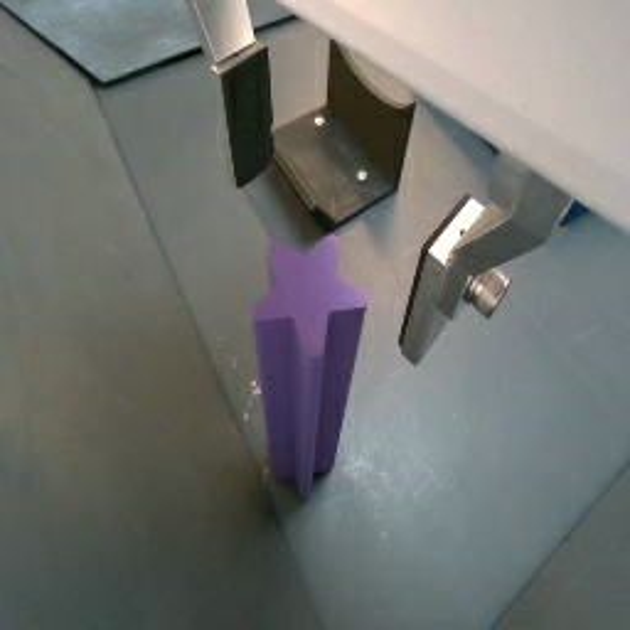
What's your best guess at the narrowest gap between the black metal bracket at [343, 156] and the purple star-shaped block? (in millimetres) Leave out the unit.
142
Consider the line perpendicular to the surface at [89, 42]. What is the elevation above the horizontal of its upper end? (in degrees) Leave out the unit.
47
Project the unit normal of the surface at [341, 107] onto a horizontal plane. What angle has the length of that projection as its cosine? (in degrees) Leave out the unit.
2
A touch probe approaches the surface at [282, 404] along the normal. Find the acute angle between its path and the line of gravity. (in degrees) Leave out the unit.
90
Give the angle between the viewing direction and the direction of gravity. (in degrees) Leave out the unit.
34
